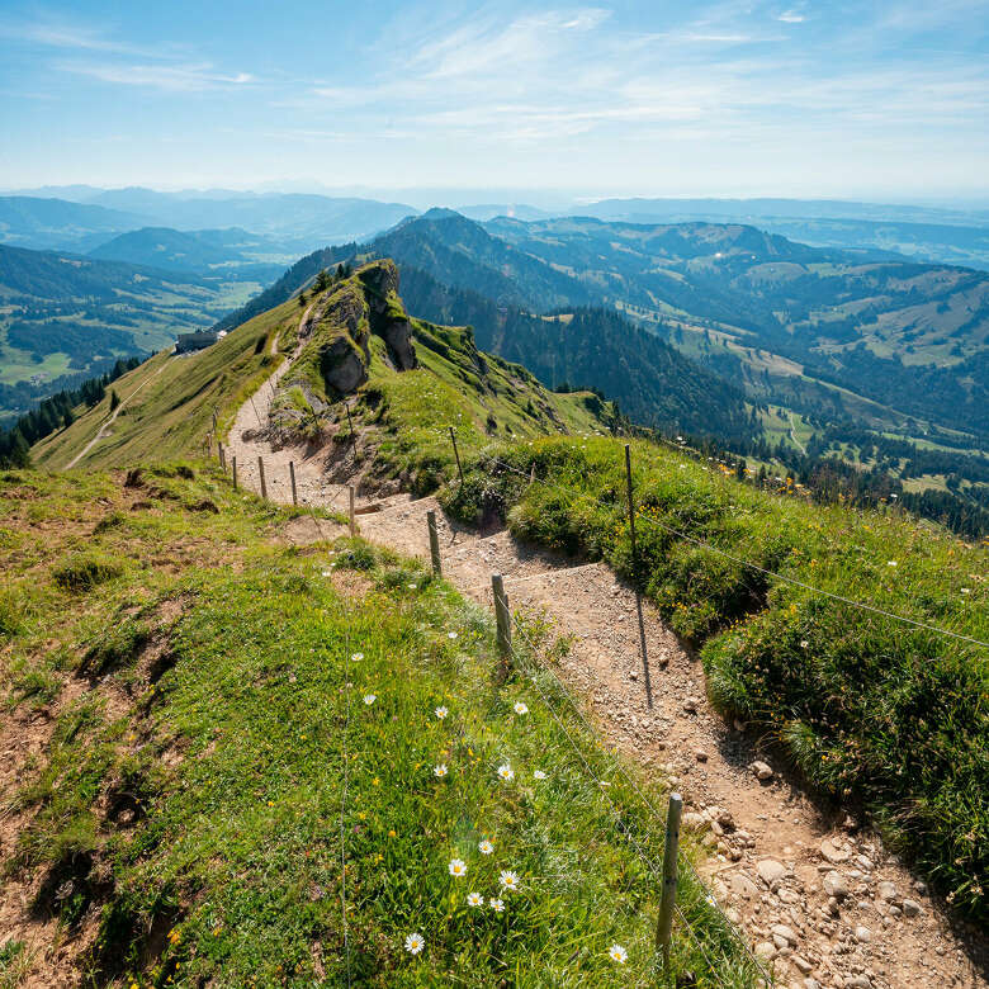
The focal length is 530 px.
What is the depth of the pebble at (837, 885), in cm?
604.3
